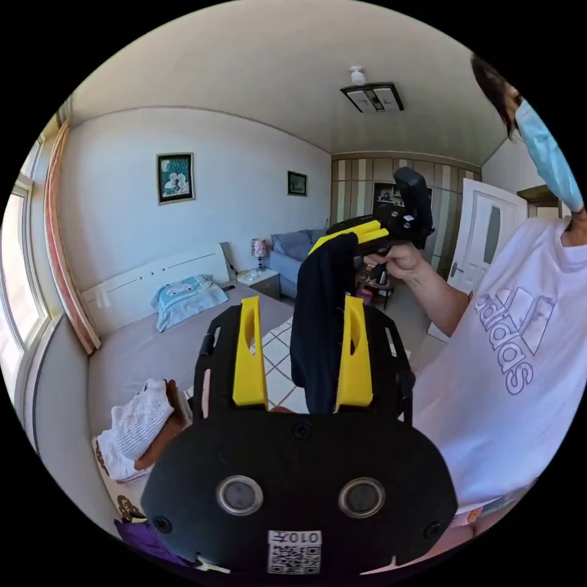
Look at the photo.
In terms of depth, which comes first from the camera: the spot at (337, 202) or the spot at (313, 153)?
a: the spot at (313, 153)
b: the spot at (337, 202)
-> a
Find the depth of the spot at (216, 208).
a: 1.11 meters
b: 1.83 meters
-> b
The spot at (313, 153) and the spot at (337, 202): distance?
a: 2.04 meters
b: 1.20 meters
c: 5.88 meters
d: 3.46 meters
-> b
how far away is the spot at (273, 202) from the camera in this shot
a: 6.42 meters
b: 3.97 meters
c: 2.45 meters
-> c
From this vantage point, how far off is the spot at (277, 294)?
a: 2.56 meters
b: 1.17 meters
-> a
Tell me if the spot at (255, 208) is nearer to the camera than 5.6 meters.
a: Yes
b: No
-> a
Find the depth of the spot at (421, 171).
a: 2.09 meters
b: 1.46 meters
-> a
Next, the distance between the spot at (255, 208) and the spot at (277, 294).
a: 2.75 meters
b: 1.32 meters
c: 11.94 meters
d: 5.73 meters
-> b
